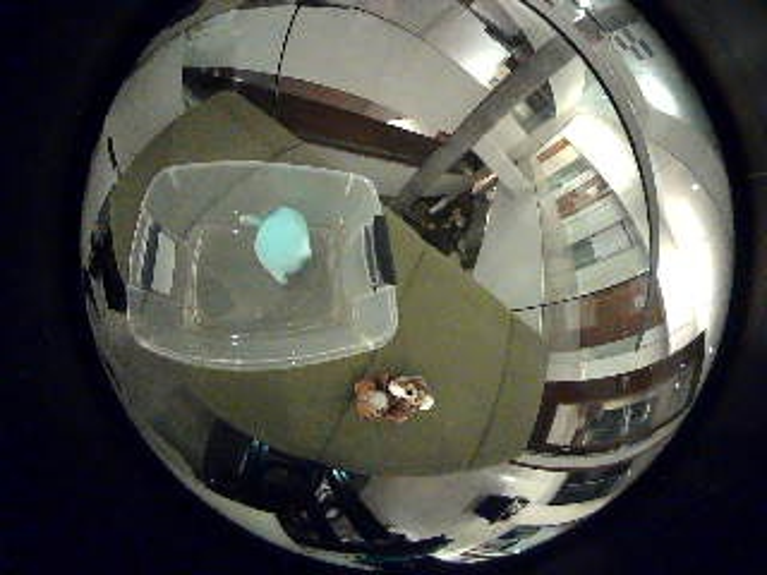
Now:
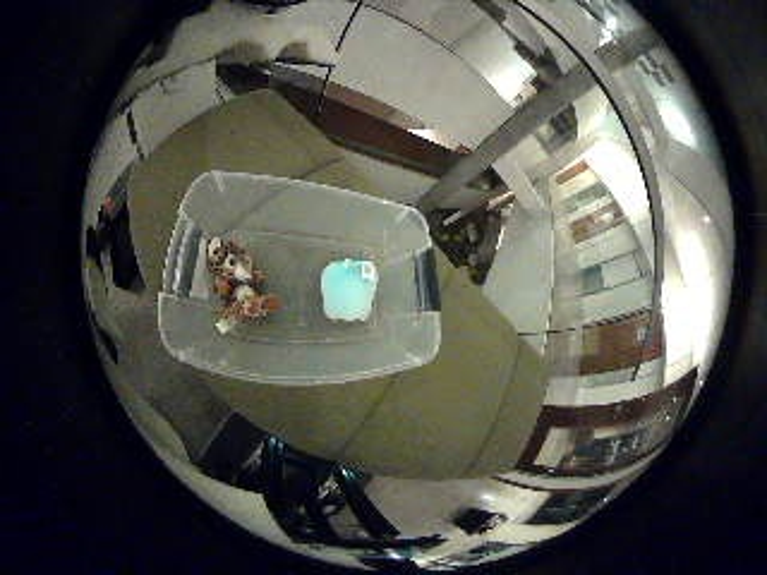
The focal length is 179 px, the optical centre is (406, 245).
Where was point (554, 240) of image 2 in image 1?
[541, 218]
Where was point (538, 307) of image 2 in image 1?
[531, 285]
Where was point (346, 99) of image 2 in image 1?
[319, 96]
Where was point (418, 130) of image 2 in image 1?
[395, 121]
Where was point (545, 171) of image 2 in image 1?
[526, 150]
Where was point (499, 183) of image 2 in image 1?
[481, 166]
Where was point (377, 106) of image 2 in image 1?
[350, 100]
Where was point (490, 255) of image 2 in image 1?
[479, 239]
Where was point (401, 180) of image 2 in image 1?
[381, 172]
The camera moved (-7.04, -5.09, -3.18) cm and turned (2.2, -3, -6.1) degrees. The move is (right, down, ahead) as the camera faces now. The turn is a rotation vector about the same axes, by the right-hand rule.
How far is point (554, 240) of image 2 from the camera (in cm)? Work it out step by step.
Match in image 1: (541, 218)
Lens distortion: too large to triangulate
Estimated depth ≈ 318.8 cm
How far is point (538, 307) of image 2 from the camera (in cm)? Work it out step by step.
Match in image 1: (531, 285)
Lens distortion: too large to triangulate
Estimated depth ≈ 236.2 cm
